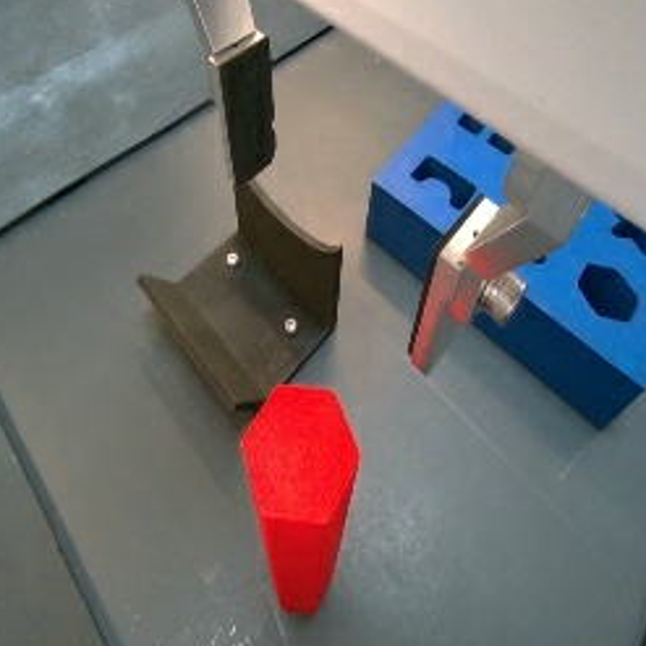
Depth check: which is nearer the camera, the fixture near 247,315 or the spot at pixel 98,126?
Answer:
The fixture near 247,315.
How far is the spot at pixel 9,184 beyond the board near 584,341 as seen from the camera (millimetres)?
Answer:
88 millimeters.
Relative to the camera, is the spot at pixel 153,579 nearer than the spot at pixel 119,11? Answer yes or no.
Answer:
Yes.
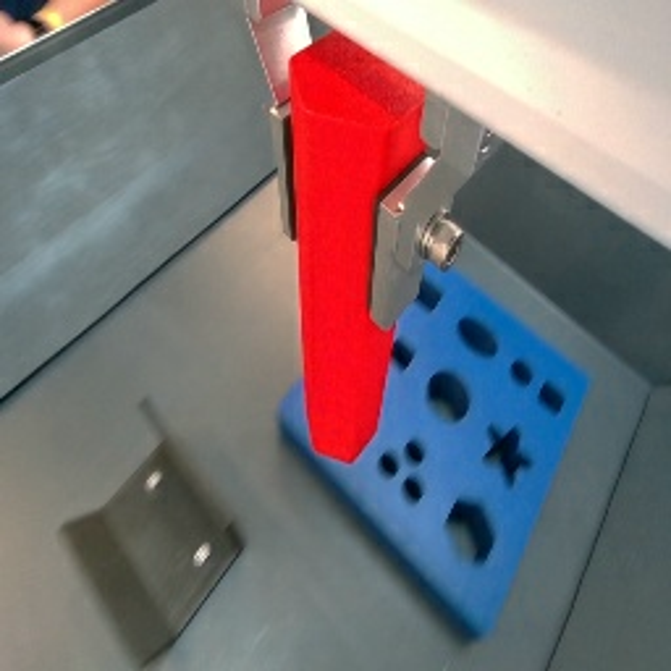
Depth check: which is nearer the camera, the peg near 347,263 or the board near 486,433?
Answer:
The peg.
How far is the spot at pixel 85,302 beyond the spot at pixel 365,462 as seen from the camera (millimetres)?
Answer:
99 millimeters.
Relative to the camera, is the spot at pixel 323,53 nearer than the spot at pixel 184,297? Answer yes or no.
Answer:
Yes.
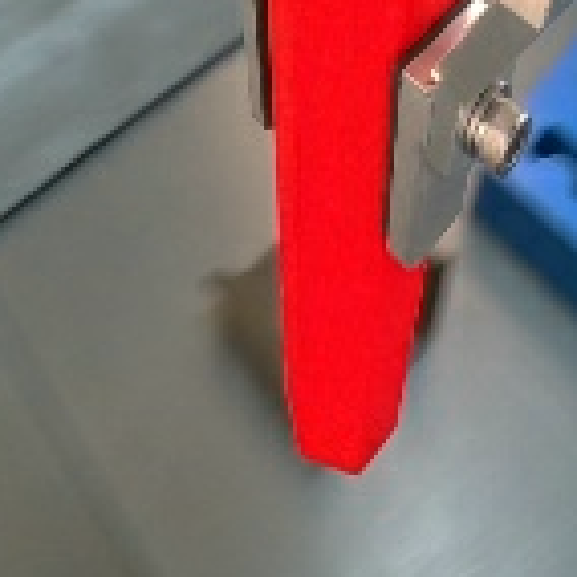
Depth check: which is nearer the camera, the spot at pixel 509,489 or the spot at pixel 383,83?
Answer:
The spot at pixel 383,83.
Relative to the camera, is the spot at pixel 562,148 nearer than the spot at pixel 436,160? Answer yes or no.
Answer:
No.
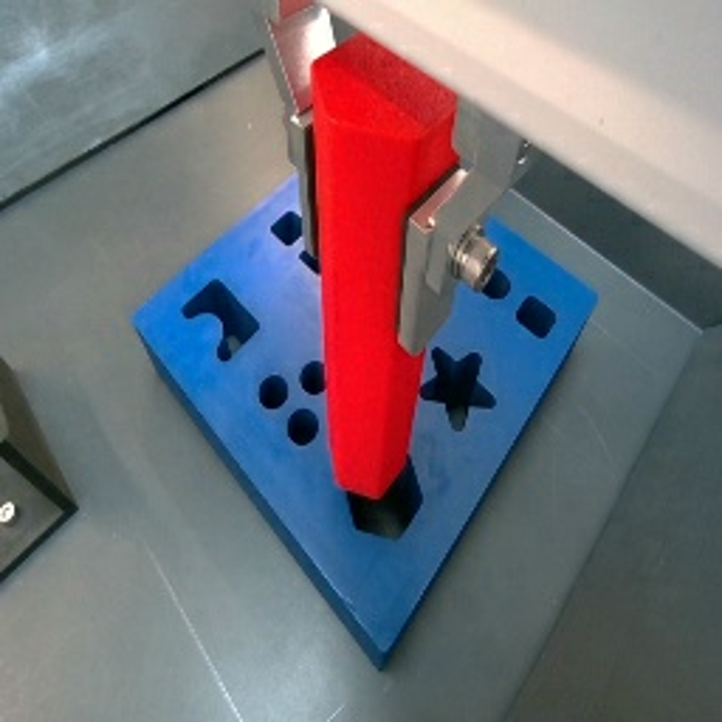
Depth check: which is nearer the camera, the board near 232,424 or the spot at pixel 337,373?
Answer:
The spot at pixel 337,373.
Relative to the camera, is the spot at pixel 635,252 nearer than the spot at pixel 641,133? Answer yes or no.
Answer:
No.
